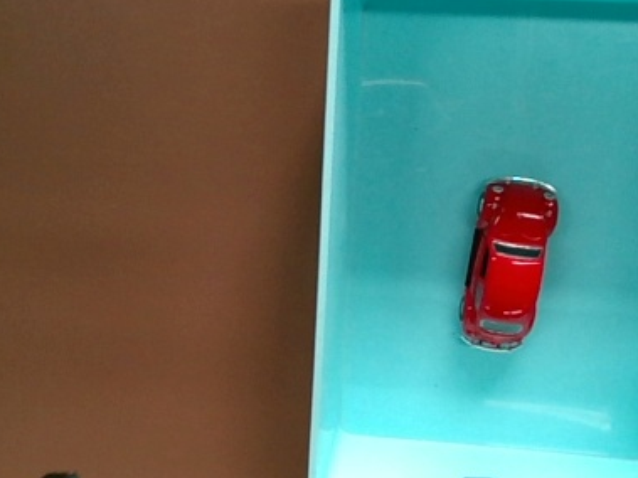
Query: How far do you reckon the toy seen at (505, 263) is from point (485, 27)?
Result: approximately 135mm
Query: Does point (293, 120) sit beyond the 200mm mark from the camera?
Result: yes
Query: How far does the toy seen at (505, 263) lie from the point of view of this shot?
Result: approximately 355mm
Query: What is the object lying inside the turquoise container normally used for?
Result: It is a toy normally used for children's play or for display in a collection.
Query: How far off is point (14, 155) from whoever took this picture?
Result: approximately 422mm
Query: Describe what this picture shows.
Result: A small red toy car sits inside a turquoise tray or box, next to a plain brown surface, seen from above.
